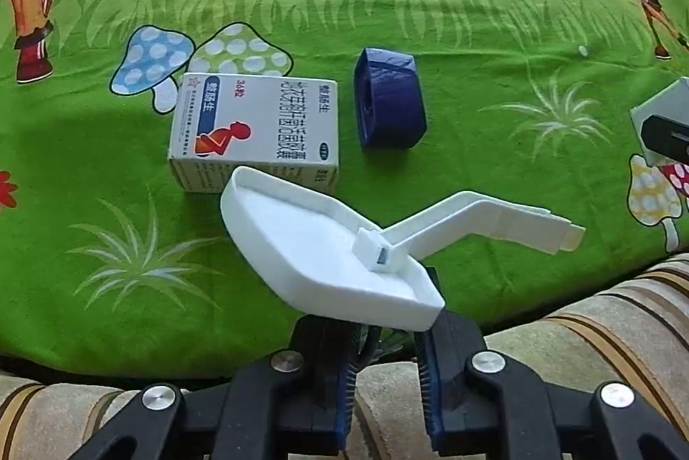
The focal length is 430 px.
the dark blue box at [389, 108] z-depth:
20.3cm.
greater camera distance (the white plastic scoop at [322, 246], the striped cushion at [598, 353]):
The striped cushion.
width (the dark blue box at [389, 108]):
3.4cm.
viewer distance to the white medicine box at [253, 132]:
16.1cm.
